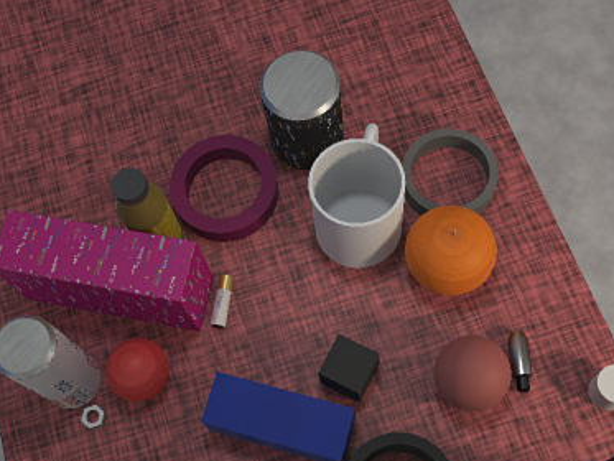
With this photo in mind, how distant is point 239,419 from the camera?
2.468ft

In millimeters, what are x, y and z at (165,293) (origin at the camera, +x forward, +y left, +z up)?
(745, 121, -54)

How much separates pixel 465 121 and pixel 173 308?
0.355 metres

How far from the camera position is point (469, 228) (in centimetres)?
77.3

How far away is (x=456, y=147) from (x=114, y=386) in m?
0.405

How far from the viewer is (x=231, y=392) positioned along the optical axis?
761 mm

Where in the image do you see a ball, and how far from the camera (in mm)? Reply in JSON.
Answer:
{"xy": [471, 372], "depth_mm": 733}

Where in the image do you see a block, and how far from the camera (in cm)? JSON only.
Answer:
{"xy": [279, 419], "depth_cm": 75.0}

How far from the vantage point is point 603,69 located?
64.41 inches

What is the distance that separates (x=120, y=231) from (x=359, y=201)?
0.238 m

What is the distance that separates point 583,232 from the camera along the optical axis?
1.519 metres

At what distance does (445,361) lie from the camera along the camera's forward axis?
74.9 centimetres

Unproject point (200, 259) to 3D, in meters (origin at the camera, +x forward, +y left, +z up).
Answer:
(0.786, 0.096, -0.026)

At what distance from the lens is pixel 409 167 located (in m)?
0.854

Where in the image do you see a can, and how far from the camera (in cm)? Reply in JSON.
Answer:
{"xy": [302, 106], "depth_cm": 78.9}

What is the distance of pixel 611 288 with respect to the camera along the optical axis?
58.19 inches
